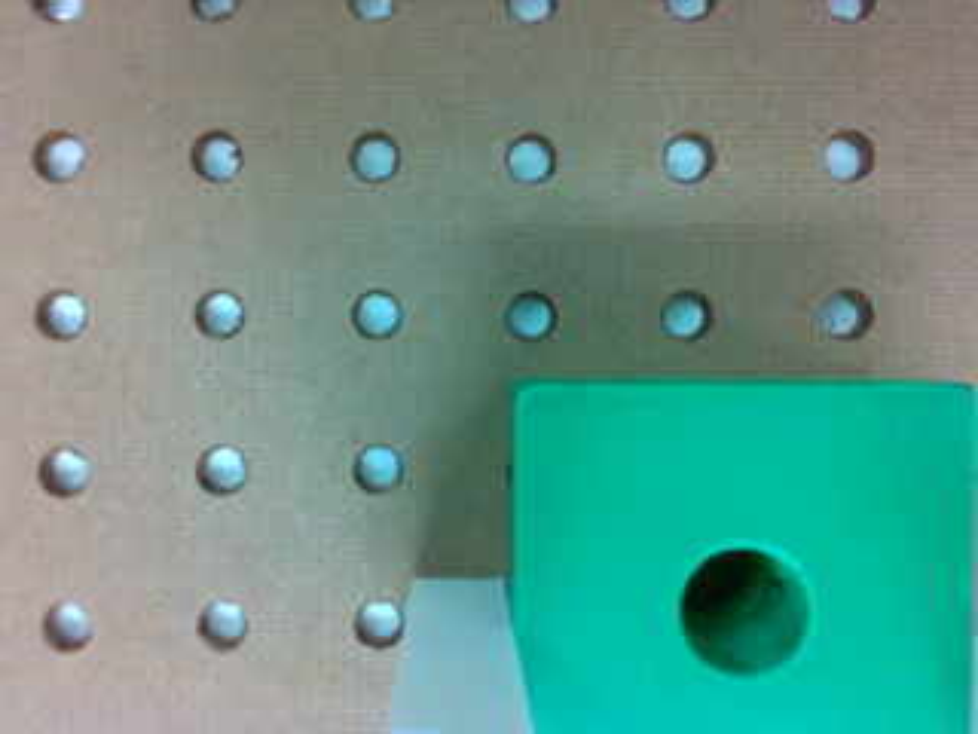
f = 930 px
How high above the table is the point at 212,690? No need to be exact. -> ~0 mm
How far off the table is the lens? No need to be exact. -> ~152 mm
